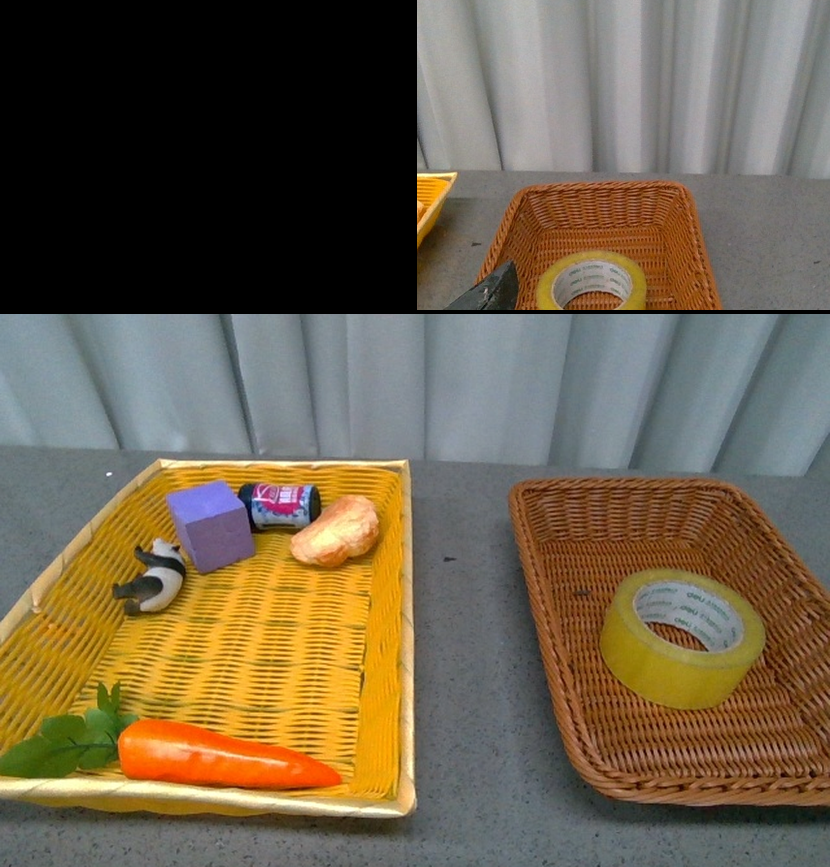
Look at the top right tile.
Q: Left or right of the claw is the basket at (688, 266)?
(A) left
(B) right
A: B
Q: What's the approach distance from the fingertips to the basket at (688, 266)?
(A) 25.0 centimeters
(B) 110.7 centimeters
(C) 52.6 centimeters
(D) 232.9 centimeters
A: A
